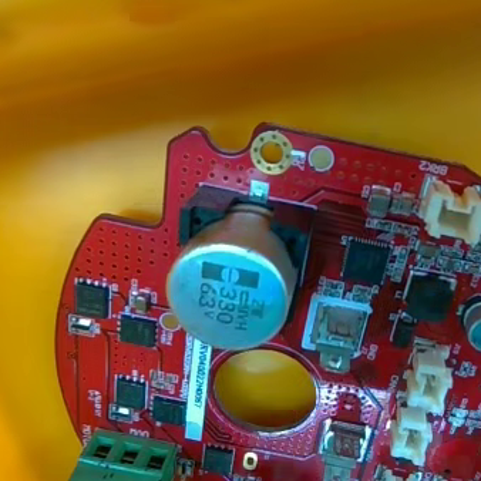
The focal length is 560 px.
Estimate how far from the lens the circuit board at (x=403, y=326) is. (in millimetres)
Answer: The camera is 93 mm from the circuit board at (x=403, y=326).
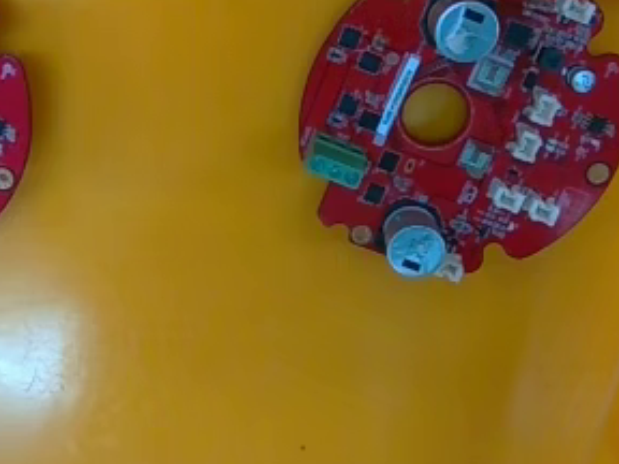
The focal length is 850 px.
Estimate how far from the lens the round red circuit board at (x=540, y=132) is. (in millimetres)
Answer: The camera is 236 mm from the round red circuit board at (x=540, y=132).
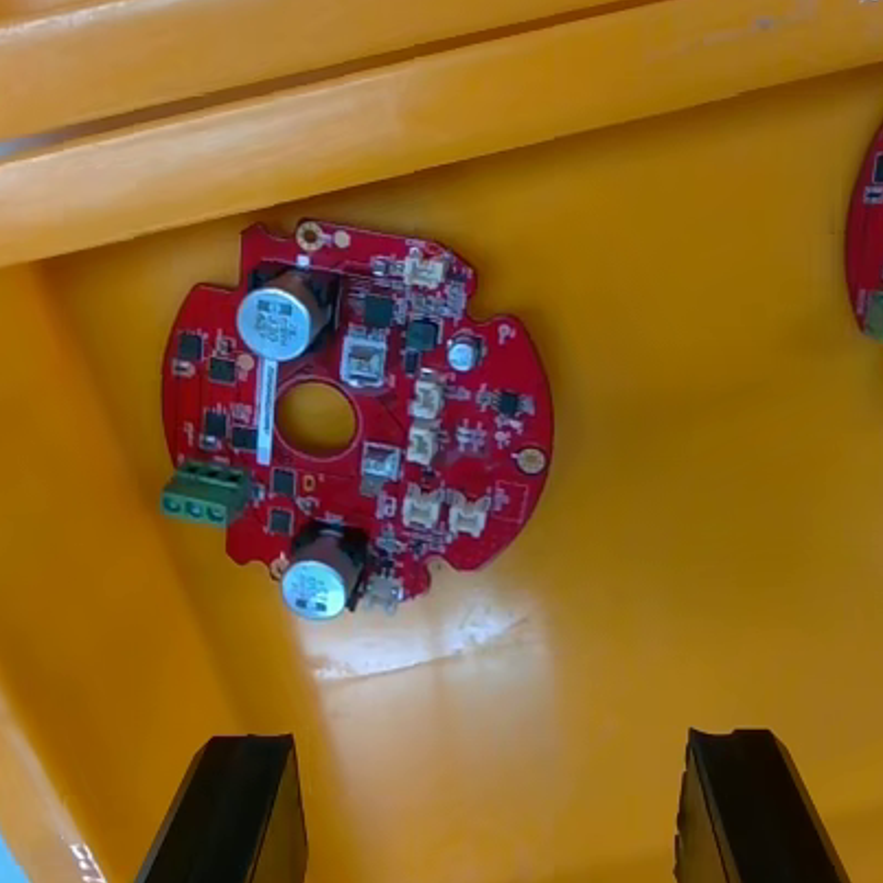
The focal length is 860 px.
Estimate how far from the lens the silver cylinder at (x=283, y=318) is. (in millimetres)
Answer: The camera is 173 mm from the silver cylinder at (x=283, y=318).
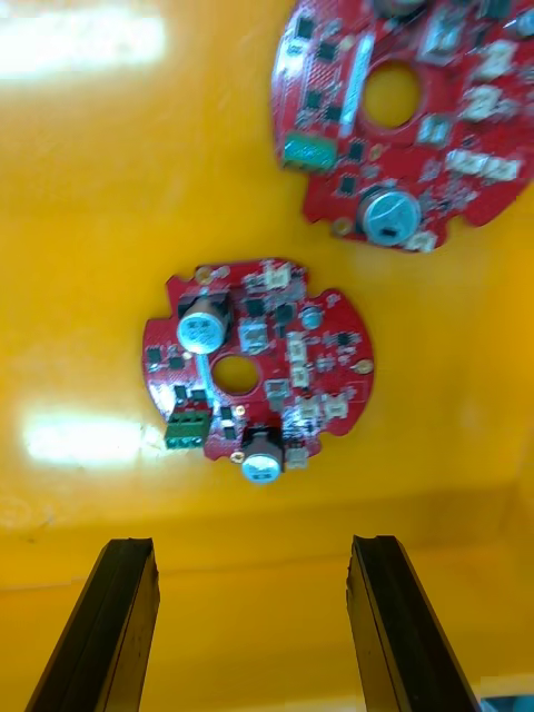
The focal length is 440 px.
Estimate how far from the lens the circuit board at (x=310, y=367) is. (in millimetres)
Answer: The camera is 172 mm from the circuit board at (x=310, y=367).
